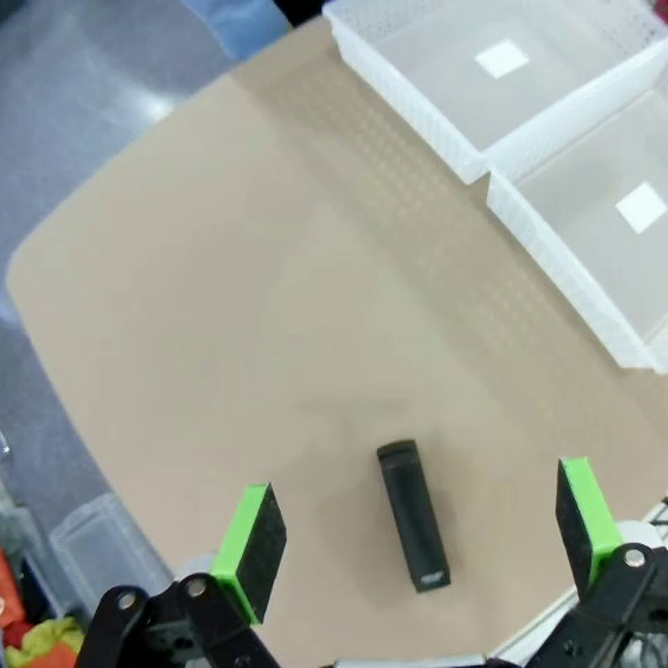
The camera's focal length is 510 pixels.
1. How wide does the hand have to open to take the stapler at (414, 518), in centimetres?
3.0 cm
